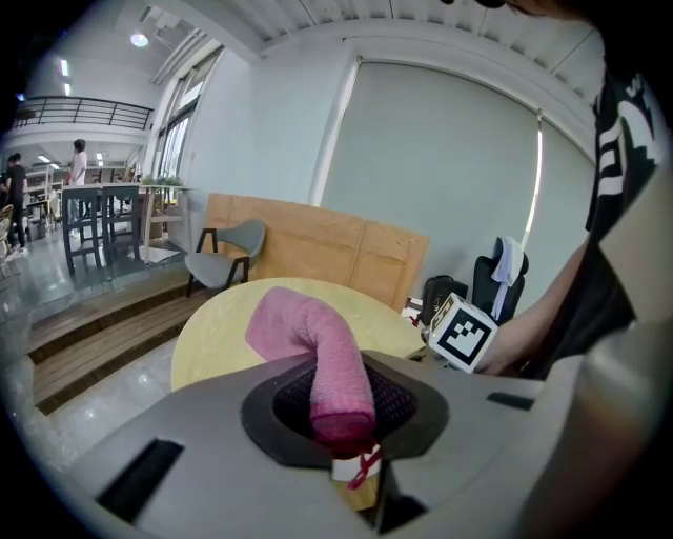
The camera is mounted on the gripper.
**I'm wondering how far the spot at pixel <278, 150> is from the spot at pixel <277, 256>. Measure in centimetres.**
87.7 cm

**Of the spot at pixel <364, 393> and the spot at pixel <429, 185>, which one is farther from the camera?**
The spot at pixel <429, 185>

**What's the distance to the spot at pixel <309, 132> from the camera position (centimetres)?**
95.5 cm

**Given the spot at pixel <222, 296> and the spot at pixel <411, 356>, return the one closer to the camera.**
The spot at pixel <411, 356>

